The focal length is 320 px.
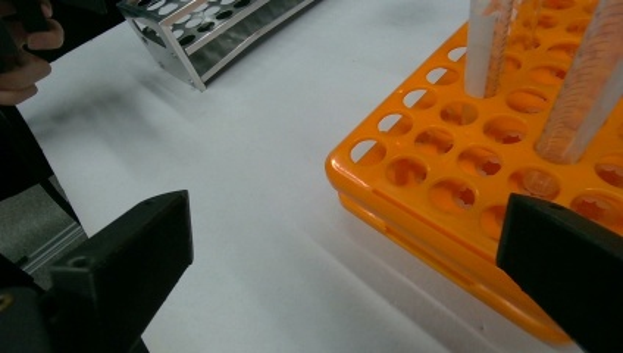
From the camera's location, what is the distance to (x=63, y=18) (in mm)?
543

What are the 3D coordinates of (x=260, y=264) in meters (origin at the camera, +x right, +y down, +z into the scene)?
(-0.030, 0.052, 0.191)

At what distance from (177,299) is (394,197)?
0.14 meters

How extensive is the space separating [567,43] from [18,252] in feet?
5.63

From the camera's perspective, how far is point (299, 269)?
7.19 inches

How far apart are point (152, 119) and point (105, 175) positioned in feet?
0.23

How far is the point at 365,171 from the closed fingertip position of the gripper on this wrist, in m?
0.04

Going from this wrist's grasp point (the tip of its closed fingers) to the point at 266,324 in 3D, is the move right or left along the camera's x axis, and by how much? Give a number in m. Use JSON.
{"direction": "left", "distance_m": 0.032}

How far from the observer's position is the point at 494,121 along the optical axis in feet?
0.50

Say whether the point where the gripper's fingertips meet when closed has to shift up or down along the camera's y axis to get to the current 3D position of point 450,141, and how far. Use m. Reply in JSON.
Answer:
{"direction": "up", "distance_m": 0.026}

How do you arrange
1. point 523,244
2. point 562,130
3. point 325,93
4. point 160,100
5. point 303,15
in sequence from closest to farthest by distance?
point 523,244 < point 562,130 < point 325,93 < point 160,100 < point 303,15

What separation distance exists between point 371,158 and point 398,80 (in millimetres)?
128

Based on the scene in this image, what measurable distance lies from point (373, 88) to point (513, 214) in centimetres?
19.6

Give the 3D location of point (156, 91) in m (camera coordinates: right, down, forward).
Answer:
(-0.166, -0.092, 0.343)

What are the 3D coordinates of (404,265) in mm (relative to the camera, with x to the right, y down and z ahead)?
(50, 47, 169)

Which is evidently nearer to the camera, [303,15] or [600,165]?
[600,165]

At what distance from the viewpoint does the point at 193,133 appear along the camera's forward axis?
0.28 m

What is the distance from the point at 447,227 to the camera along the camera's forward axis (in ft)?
0.41

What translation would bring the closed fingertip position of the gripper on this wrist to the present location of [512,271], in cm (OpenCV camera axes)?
(4.5, 1.7, -2.8)

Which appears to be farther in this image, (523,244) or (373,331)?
(373,331)

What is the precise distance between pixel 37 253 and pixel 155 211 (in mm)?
1537

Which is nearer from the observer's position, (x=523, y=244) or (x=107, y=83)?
(x=523, y=244)

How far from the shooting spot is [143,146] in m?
0.29

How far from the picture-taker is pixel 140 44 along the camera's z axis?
1.406ft

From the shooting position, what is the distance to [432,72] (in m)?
0.21

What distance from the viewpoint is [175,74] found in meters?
0.34

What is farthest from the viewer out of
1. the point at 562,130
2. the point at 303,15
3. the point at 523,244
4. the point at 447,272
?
the point at 303,15
